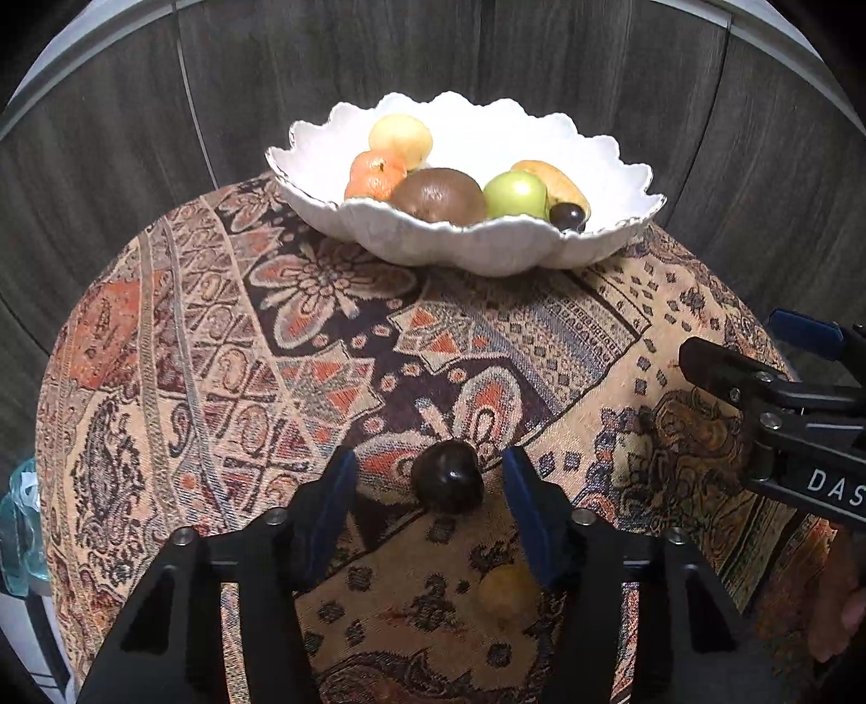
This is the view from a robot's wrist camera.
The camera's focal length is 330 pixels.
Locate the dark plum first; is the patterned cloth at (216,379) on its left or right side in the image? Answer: Left
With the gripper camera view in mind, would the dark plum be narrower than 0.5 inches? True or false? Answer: False
